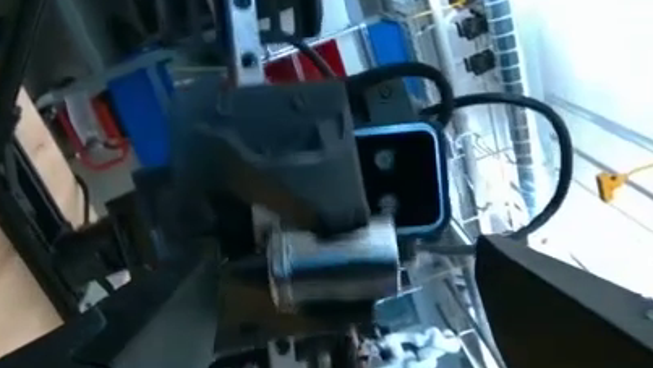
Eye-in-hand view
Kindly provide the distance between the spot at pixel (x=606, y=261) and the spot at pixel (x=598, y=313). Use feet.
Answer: Approx. 14.1 ft
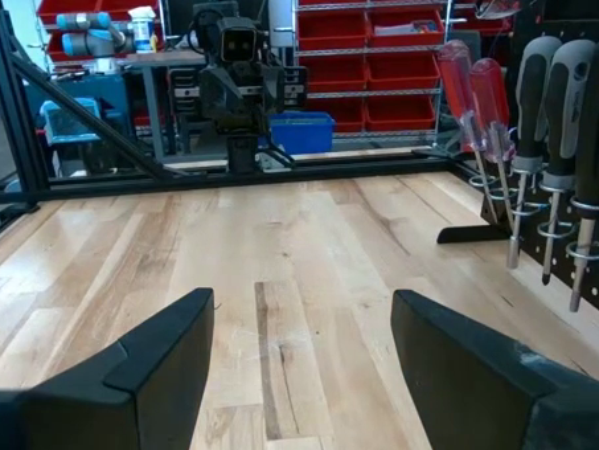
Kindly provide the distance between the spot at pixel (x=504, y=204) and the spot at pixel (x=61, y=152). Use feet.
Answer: Approx. 8.5 ft
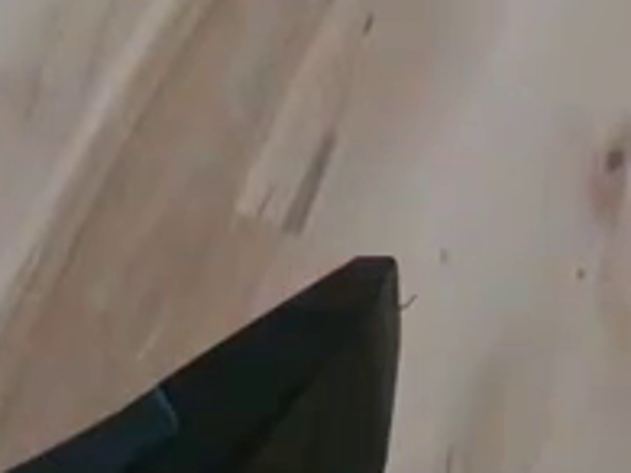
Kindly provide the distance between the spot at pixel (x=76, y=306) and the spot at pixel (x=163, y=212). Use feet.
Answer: Approx. 0.1 ft
